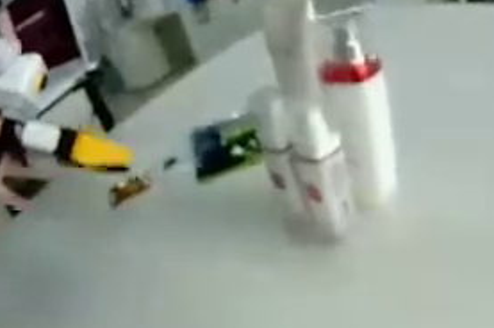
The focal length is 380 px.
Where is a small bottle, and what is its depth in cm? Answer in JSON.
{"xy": [318, 159], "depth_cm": 24.9}
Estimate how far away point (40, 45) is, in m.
0.68
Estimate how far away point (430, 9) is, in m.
0.83
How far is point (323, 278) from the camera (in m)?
0.28
